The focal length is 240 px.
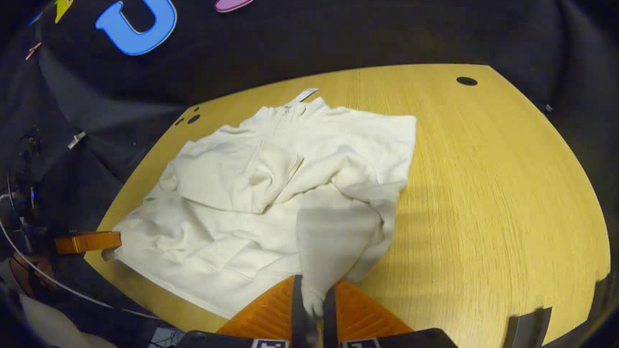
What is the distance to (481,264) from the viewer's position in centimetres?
19.1

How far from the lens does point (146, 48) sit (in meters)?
0.46

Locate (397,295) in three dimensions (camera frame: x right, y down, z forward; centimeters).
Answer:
(9.4, 14.7, 20.3)

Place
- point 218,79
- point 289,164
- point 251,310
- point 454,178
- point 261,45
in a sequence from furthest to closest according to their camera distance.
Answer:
point 218,79, point 261,45, point 289,164, point 454,178, point 251,310

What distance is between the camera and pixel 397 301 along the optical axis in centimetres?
19.8

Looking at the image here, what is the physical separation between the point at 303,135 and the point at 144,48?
0.58 metres

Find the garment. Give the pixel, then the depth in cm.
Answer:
(252, 202), 33.8 cm

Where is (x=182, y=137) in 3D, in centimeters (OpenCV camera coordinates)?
(-40.4, -13.6, 65.7)

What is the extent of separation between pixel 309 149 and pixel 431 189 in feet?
0.72

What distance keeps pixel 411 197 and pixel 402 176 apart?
0.119 feet

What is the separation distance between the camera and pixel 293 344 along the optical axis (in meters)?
0.07

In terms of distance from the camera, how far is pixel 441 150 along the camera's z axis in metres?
0.33

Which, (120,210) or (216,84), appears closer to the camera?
(120,210)

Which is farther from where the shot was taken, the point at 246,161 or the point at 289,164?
the point at 246,161

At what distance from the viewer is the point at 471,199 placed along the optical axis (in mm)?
254

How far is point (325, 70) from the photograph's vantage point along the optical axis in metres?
0.62

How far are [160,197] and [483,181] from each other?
0.59m

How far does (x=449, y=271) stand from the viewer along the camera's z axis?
0.664 ft
